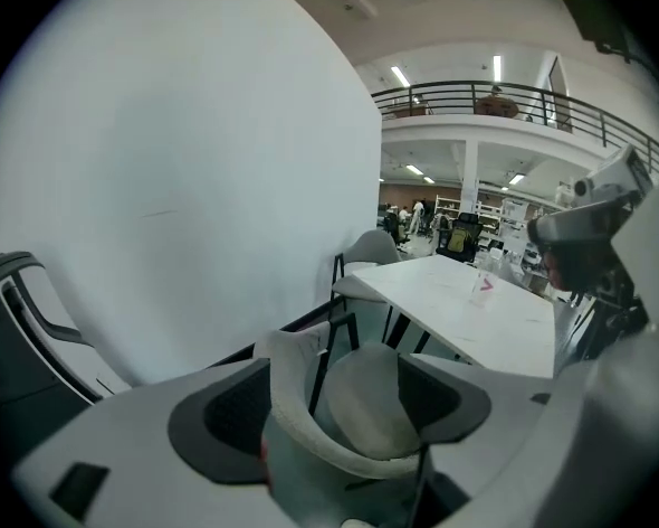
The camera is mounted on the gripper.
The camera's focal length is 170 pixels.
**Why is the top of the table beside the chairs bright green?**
It isn't green; it's white.

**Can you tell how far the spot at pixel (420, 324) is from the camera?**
0.381 meters

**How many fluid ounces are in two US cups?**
16 fluid ounces

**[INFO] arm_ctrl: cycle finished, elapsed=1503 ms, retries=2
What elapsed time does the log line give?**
1503 ms

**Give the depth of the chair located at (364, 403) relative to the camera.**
0.458 meters

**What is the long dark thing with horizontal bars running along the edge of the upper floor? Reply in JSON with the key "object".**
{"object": "railing"}

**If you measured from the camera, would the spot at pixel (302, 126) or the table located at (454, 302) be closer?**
the table located at (454, 302)

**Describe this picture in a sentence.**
A wide-angle view of a large indoor workspace shows a white table and chairs beside a big white wall, with people and shelves in the background and a railed upper level above.

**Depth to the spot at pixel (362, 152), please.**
1.440 meters

